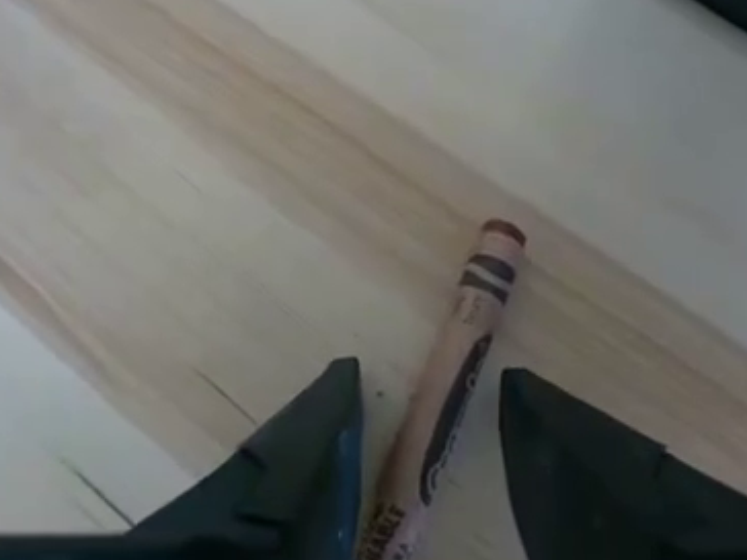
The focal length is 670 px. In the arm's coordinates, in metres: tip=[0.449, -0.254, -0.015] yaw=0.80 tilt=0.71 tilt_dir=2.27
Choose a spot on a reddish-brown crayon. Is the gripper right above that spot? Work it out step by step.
Reddish-brown crayon: at (456, 376)
Spot straight below the gripper: (434, 396)
Gap right in the image ≈ 0.001 m
Gap up in the image ≈ -0.001 m
Image right, in the arm's axes = (cos(yaw), sin(yaw)) = (cos(0.80), sin(0.80)) = (0.697, 0.717)
Image up, in the arm's axes = (-sin(yaw), cos(yaw)) = (-0.717, 0.697)
Move = gap right * image right + gap up * image up = 0.001 * (0.697, 0.717) + (-0.001) * (-0.717, 0.697) = (0.001, 0.000) m
Goal = tip + move = (0.449, -0.254) + (0.001, 0.000) = (0.450, -0.254) m
Distance to move = sqrt(0.001^2 + 0.000^2) = 0.001 m
Lined up (within 0.02 m)? 0.001 < 0.02, so yes
